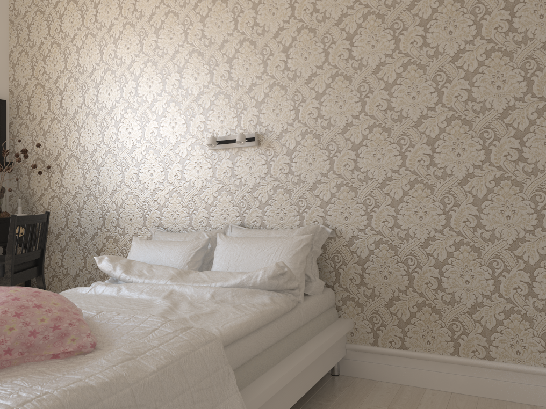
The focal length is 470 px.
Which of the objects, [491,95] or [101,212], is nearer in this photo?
[491,95]

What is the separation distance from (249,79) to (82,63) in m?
1.42

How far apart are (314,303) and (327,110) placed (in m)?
0.98

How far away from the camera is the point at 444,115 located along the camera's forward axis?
2.19 metres

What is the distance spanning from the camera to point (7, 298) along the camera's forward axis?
1388mm

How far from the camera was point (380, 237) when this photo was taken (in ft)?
7.76

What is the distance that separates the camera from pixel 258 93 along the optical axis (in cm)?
265

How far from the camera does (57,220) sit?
348cm

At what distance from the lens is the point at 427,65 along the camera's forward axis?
7.27 ft

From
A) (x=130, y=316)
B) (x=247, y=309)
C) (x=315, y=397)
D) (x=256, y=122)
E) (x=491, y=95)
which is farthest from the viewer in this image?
(x=256, y=122)

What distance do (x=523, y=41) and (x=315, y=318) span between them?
61.2 inches

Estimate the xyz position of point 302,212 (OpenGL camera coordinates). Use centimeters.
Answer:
(16, -4, -256)

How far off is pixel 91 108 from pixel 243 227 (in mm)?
1509

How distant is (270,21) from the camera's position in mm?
2598

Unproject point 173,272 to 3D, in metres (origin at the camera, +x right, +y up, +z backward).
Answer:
(-0.48, -0.33, -2.34)

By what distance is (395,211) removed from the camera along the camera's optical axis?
2324 millimetres

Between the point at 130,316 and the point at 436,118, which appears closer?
the point at 130,316

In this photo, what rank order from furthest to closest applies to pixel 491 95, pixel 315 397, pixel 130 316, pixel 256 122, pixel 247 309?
pixel 256 122 → pixel 315 397 → pixel 491 95 → pixel 247 309 → pixel 130 316

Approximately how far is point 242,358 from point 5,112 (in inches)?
122

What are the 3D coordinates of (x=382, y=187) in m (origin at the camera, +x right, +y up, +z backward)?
(0.54, 0.08, -2.35)

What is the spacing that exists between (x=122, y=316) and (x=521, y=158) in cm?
174

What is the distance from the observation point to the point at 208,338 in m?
1.46
